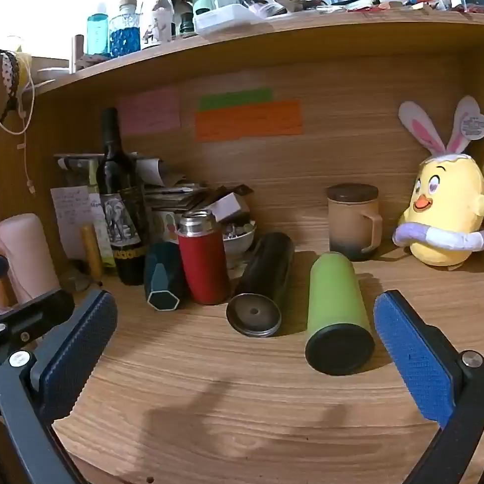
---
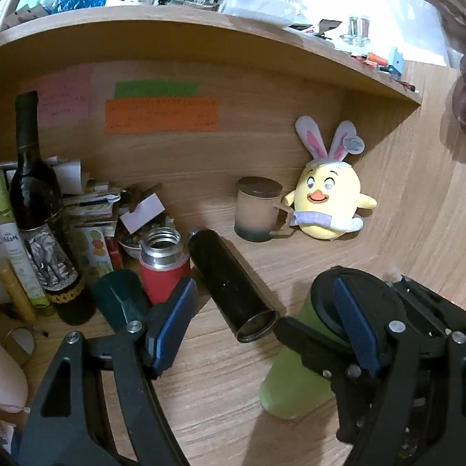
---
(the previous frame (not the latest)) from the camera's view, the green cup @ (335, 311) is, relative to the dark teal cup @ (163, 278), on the right.
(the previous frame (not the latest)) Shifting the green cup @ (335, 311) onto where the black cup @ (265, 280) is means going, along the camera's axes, 6.1 centimeters to the left, 1.1 centimeters up and 9.0 centimeters forward.
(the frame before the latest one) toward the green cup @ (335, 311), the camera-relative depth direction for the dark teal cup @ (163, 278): closer
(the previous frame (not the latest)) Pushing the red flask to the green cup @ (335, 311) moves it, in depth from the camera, closer
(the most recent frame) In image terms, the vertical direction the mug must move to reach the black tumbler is down.
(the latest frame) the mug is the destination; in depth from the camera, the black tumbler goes farther
